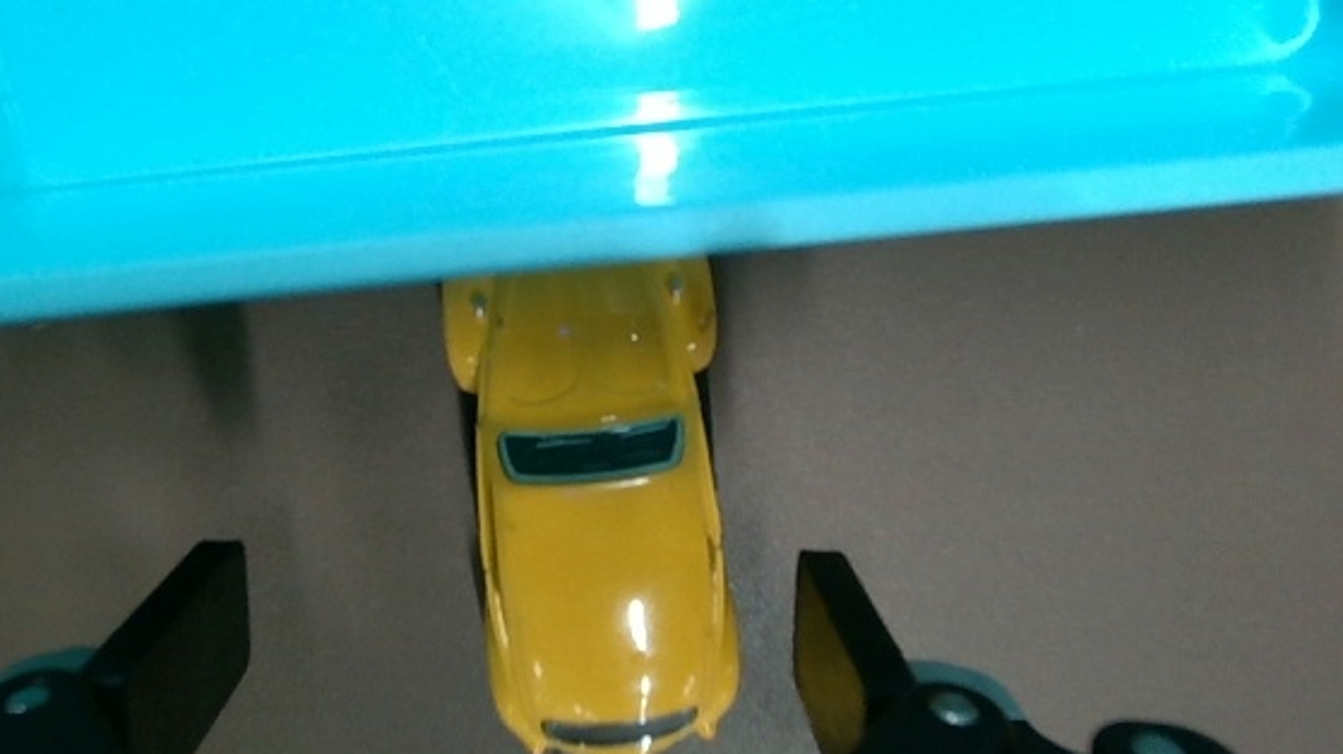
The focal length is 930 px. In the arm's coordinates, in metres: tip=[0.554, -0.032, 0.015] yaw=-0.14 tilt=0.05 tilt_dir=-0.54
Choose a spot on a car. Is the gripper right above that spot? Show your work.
Car: pixel (599, 575)
Going straight down, the gripper lands at: (523, 602)
Offset right in the image: about 0.014 m
Offset up in the image: about 0.011 m
Image right, in the arm's axes = (cos(yaw), sin(yaw)) = (cos(-0.14), sin(-0.14)) = (0.990, -0.140)
Image up, in the arm's axes = (-sin(yaw), cos(yaw)) = (0.140, 0.990)
Move = offset right * image right + offset up * image up = 0.014 * (0.990, -0.140) + 0.011 * (0.140, 0.990) = (0.015, 0.009) m
New position = tip + move = (0.554, -0.032) + (0.015, 0.009) = (0.569, -0.023) m
Length of the move = sqrt(0.015^2 + 0.009^2) = 0.017 m
Lined up (within 0.02 m)? 0.017 < 0.02, so yes
